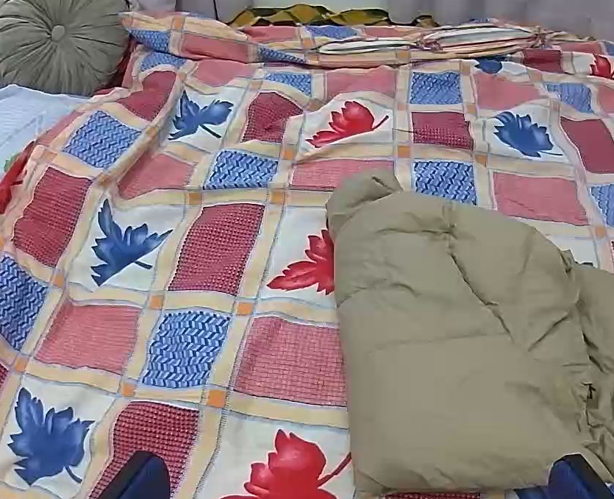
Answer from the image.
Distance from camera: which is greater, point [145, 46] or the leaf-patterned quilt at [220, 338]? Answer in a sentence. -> Comparing how far point [145, 46] and the leaf-patterned quilt at [220, 338] are from the camera, the farther is point [145, 46].
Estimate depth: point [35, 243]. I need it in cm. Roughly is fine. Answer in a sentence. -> Along the camera's viewing axis, point [35, 243] is 56 cm out.
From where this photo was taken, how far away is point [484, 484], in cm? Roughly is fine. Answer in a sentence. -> The camera sees point [484, 484] at a depth of 30 cm.
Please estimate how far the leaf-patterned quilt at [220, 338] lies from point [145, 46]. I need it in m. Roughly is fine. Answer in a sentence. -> Point [145, 46] lies at a distance from the leaf-patterned quilt at [220, 338] of about 0.72 m.
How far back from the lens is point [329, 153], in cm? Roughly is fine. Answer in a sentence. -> Point [329, 153] sits 68 cm from the camera.
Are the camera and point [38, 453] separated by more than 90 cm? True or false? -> False
